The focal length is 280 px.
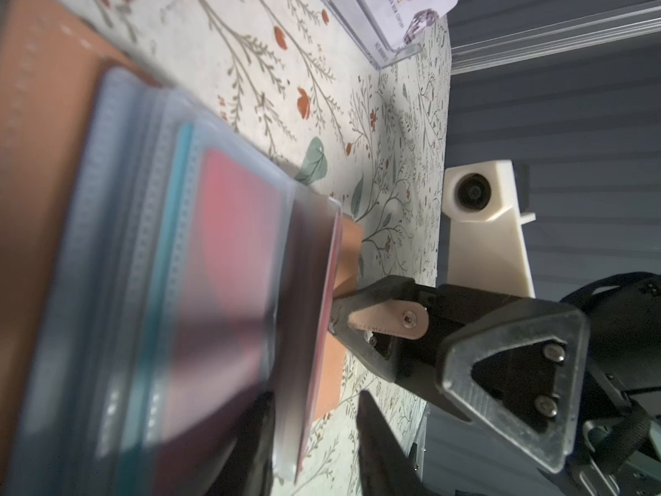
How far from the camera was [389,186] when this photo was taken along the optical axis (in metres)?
0.257

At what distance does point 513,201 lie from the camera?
161 mm

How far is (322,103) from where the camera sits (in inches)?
5.51

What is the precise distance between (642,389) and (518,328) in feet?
0.435

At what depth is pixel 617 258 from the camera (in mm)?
558

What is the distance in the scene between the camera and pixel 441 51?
18.85 inches

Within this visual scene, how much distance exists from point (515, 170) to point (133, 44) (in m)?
0.185

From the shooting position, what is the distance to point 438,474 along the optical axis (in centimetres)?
69.1

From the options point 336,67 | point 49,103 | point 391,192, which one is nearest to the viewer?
point 49,103

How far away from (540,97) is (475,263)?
638 mm

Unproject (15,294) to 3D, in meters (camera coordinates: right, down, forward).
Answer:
(-0.048, 0.007, 0.039)

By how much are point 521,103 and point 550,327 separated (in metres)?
0.674

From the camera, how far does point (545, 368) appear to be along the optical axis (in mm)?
130

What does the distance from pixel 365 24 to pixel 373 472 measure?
0.632 ft

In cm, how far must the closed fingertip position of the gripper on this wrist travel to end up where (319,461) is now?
9.9

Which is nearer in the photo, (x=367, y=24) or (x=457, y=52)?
(x=367, y=24)

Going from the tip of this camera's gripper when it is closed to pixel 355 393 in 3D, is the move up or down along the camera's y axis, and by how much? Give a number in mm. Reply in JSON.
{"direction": "down", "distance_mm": 53}

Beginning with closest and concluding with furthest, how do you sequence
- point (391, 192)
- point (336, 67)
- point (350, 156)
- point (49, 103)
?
1. point (49, 103)
2. point (336, 67)
3. point (350, 156)
4. point (391, 192)

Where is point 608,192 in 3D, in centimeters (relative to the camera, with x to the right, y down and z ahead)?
(52.8, -9.9, 56.5)

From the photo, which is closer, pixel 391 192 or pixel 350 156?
pixel 350 156

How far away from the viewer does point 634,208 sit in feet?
1.800

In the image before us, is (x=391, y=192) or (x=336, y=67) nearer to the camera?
(x=336, y=67)

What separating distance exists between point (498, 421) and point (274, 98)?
147 mm

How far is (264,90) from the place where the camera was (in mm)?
101

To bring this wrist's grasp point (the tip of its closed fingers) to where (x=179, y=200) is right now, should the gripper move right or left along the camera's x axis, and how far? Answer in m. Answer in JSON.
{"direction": "left", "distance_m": 0.024}

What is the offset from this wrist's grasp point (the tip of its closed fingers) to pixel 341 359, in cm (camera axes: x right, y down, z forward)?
(1.3, 1.2, 7.4)

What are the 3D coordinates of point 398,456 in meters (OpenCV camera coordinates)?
(0.016, 0.047, 0.068)
